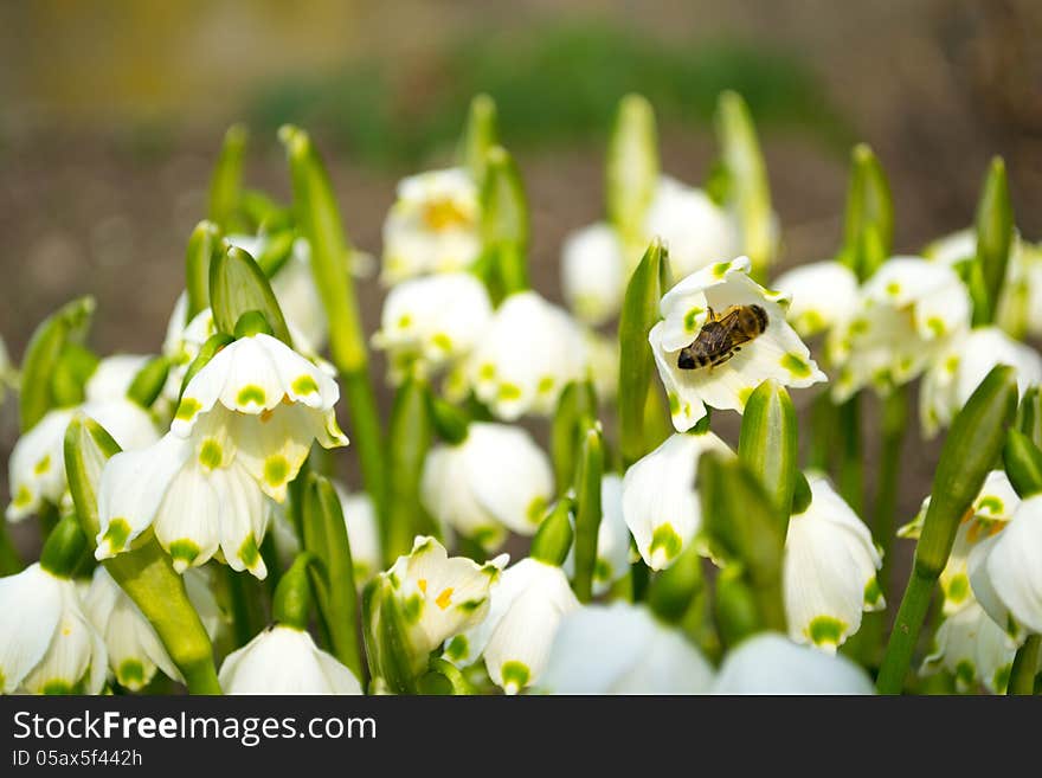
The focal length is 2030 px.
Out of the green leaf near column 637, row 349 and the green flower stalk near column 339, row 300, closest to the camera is the green leaf.
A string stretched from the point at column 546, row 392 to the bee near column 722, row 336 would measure 74 millimeters.
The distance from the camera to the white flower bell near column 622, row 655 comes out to 235 millimeters.
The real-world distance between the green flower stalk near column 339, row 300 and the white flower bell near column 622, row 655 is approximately 137 millimeters.
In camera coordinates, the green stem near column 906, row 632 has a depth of 289 millimeters.
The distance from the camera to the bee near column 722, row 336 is 278 millimeters.
